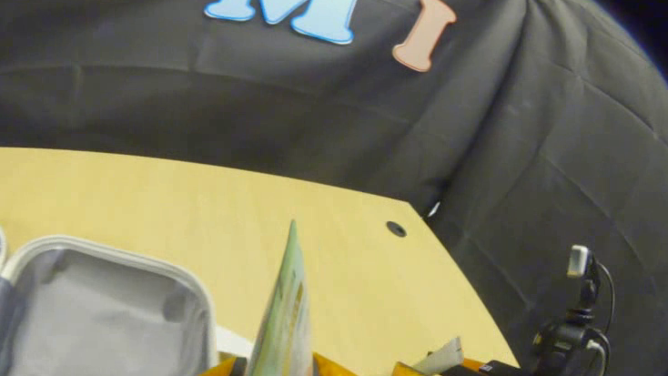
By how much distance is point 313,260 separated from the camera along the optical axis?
1.651 ft

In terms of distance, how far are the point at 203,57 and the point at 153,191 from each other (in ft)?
1.553

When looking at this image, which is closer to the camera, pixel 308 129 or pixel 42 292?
pixel 42 292

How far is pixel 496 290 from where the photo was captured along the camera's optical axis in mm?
882

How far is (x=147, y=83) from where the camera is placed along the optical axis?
65.3 cm

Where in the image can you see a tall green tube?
(284, 320)

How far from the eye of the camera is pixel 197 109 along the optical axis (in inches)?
30.03

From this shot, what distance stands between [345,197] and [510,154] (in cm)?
65.7

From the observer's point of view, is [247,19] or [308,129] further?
[308,129]

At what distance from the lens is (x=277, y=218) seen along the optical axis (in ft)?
1.895

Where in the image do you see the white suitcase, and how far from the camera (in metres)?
[56, 348], 0.158 metres

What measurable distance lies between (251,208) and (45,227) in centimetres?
40.2

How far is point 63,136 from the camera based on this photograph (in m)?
0.586

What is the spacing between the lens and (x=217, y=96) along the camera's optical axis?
0.769 m

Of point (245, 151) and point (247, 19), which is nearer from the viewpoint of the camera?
point (247, 19)

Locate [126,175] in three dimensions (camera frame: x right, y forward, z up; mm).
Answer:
(-430, 502, 50)

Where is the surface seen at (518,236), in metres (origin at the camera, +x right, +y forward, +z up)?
(0.645, 0.849, -0.147)

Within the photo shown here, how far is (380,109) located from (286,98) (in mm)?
330

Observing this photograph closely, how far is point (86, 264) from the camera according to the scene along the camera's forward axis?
0.241 m
